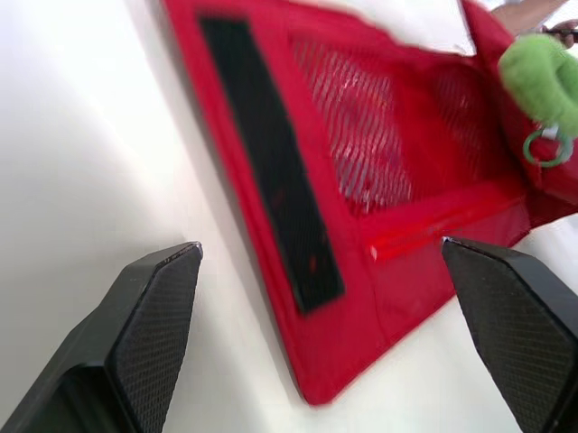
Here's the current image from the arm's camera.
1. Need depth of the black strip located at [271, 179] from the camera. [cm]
11.8
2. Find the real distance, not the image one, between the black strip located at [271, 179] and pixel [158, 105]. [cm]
4.4
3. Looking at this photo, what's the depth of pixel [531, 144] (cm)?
23.1
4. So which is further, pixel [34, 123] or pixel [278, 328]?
pixel [278, 328]
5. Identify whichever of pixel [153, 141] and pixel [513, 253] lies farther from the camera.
pixel [153, 141]
